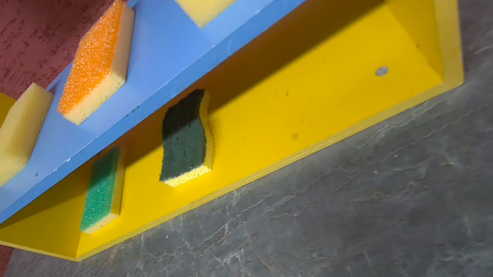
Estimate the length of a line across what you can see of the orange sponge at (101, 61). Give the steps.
Actual span ≈ 12.3 cm
Endpoints: (81, 122), (122, 2)
Span in pixels = sqrt((122 - 81)^2 + (122 - 2)^2) = 127 px
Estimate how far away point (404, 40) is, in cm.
24.5
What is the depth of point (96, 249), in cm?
41.3
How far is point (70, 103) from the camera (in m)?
0.246
